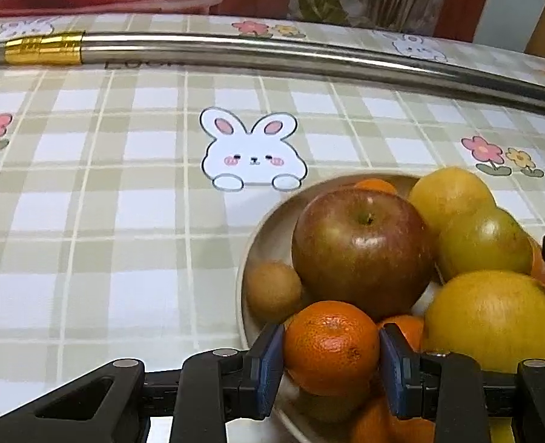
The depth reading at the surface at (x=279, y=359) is 0.135 m.
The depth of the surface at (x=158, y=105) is 0.338 m.
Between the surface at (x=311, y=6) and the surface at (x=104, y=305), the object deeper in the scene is the surface at (x=311, y=6).
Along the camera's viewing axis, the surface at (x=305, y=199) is 0.251 m out.
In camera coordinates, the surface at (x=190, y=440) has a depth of 0.067 m.
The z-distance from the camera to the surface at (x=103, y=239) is 0.241 m.
